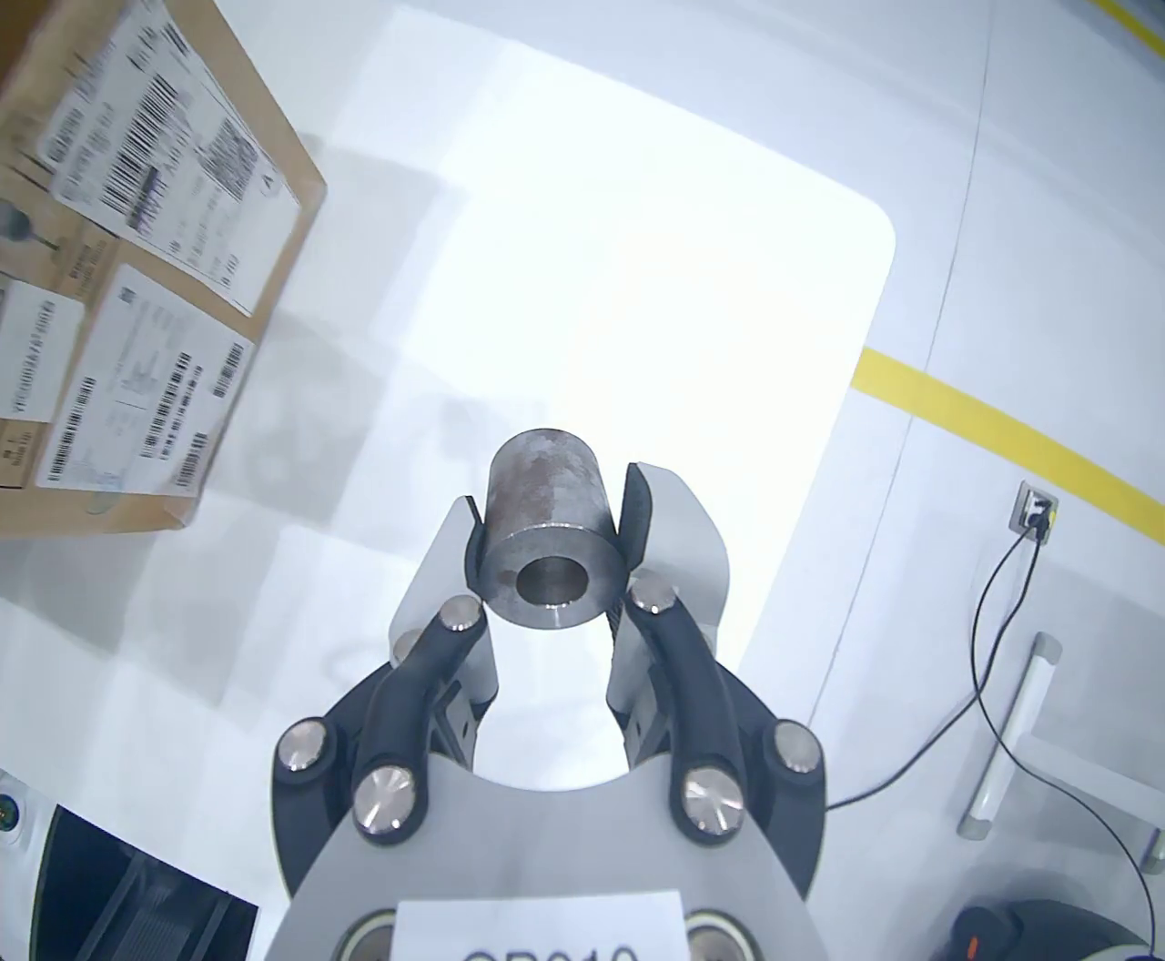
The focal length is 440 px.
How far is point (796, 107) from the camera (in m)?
1.021
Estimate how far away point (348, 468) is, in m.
0.267
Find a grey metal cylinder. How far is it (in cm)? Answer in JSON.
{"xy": [550, 537], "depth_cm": 10.1}
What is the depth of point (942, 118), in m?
1.057
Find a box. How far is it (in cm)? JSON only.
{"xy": [137, 272], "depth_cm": 17.6}
